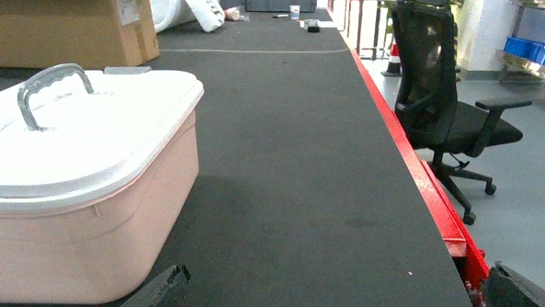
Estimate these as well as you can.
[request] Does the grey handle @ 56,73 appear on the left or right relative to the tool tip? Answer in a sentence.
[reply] The side of the gripper that the grey handle @ 56,73 is on is the left.
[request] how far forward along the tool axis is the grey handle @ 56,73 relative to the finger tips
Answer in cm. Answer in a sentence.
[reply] Measured along the approach axis, the fingertips are short of the grey handle @ 56,73 by 31.2 cm.
